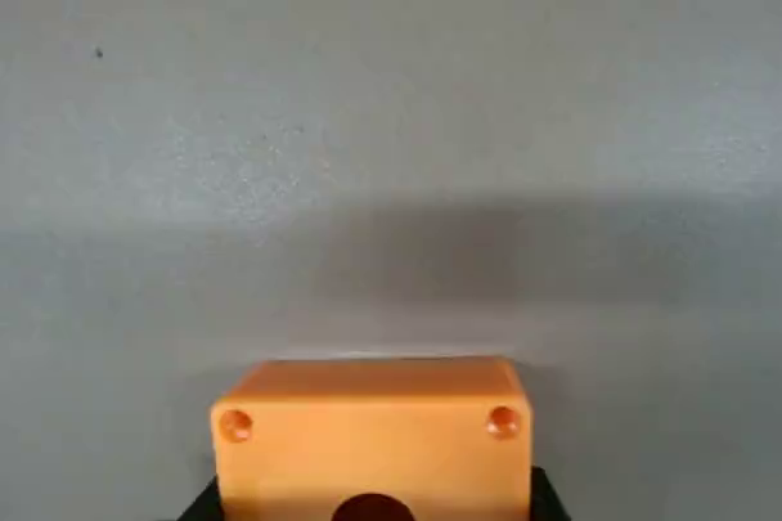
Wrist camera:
**Shift needed to aim at the orange box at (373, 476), excluding any forward motion? Reply in plain English.**
Lining up the fingers on the orange box means moving them 1 mm left and 17 mm up.

